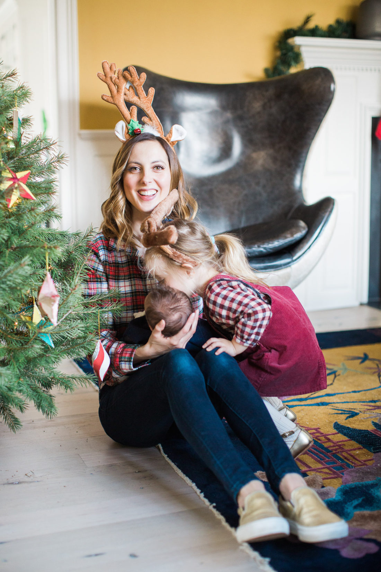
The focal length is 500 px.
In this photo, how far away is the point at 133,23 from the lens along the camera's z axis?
9.64 feet

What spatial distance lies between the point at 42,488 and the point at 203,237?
2.49 feet

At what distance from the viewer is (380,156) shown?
11.8 feet

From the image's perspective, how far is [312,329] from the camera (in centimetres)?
137

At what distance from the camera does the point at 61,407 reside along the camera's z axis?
6.02ft

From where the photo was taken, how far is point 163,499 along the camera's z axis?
3.94 ft

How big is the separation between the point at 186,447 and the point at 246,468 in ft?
1.62

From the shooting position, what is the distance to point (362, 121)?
3426mm

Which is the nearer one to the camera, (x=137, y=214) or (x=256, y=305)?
(x=256, y=305)

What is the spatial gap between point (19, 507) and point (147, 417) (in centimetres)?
36

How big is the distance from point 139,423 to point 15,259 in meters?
0.51

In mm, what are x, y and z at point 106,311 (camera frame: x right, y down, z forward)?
(-235, 71, 1412)

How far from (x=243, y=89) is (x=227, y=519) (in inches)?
92.2

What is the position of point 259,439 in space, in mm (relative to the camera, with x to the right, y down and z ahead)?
(146, 323, 1062)

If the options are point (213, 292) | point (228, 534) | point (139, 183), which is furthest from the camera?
point (139, 183)

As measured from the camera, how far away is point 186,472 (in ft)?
4.30

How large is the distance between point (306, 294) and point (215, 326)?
7.44ft

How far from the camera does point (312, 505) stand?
0.97 meters

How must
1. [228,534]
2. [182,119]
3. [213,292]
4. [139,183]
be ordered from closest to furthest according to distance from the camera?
[228,534] < [213,292] < [139,183] < [182,119]

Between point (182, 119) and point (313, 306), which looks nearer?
point (182, 119)

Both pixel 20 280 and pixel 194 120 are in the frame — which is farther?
pixel 194 120

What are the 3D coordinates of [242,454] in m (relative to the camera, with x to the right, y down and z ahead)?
(0.14, 0.47, 1.41)

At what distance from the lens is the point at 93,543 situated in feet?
3.38
